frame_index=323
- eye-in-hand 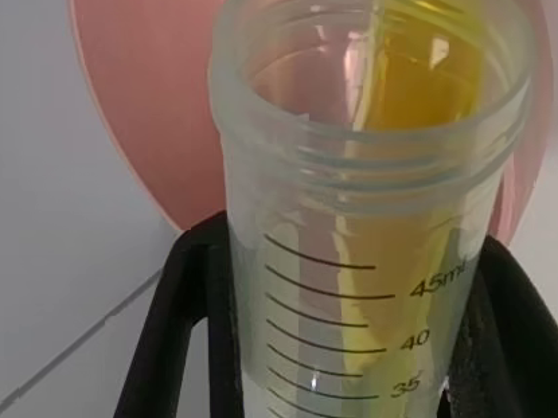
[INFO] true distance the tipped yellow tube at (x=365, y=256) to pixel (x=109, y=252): 13.2 inches
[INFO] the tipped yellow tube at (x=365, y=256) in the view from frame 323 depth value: 3.9 inches
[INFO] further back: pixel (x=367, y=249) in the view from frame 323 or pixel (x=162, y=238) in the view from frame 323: Pixel (x=162, y=238) in the view from frame 323
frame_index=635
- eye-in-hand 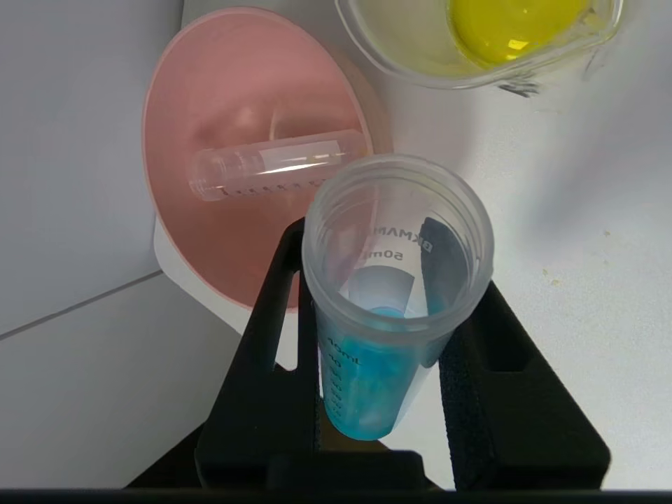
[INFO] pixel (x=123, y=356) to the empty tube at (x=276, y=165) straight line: 12.0 inches
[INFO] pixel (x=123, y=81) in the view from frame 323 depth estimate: 11.3 inches
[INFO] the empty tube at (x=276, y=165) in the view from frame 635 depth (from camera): 9.8 inches
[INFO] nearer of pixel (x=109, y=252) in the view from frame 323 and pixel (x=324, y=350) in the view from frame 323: Pixel (x=324, y=350) in the view from frame 323
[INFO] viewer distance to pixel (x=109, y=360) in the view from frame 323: 17.6 inches
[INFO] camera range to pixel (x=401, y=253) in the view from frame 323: 3.9 inches
